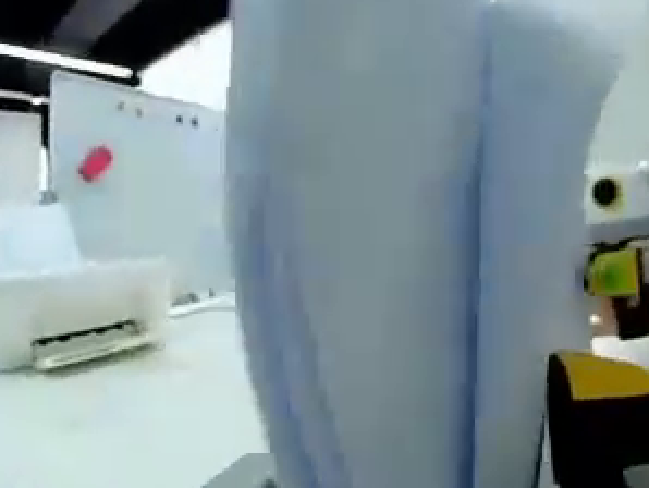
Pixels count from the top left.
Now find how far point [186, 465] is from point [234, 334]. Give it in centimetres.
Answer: 50.7 cm
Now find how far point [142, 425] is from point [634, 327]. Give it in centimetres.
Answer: 47.7 cm
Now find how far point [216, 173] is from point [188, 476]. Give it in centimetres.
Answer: 128.4 cm
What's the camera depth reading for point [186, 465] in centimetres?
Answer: 35.4 cm
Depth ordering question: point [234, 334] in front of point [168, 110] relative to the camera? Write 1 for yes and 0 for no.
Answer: 1
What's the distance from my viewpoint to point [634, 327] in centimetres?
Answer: 28.9 cm
